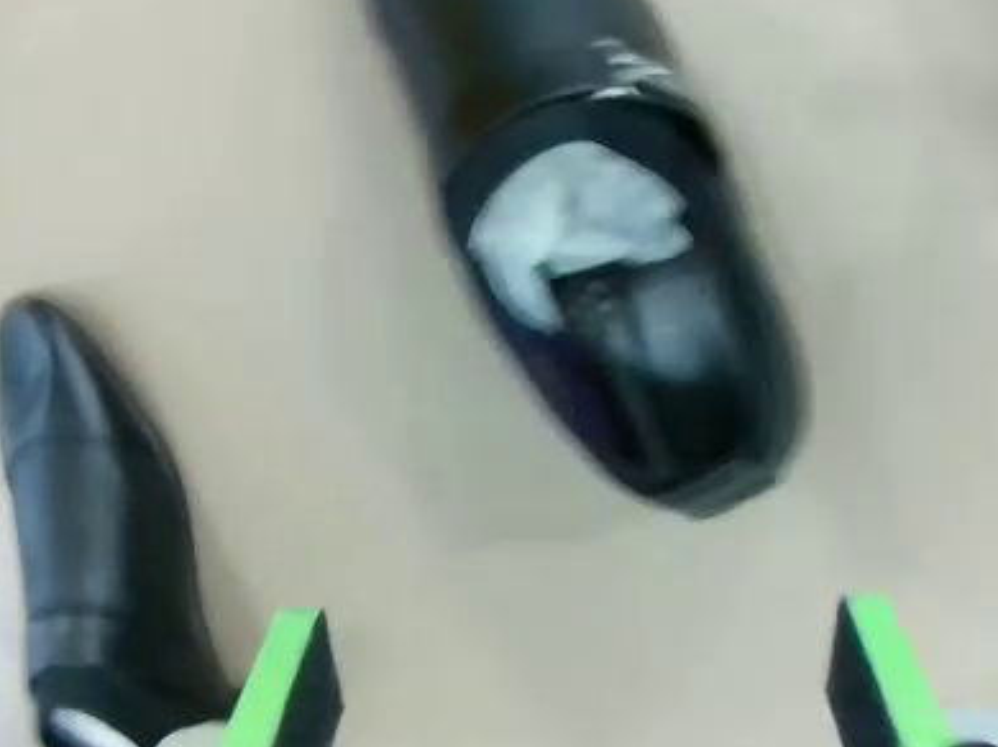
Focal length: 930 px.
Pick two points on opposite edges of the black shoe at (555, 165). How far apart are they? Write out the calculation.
True size ~ 7.6 cm
Endpoints: (445, 213), (694, 106)
Apparent size = sqrt((694 - 445)**2 + (213 - 106)**2) = 271 px
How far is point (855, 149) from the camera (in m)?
0.313
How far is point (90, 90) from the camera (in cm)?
37.1
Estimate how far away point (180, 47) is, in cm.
36.0
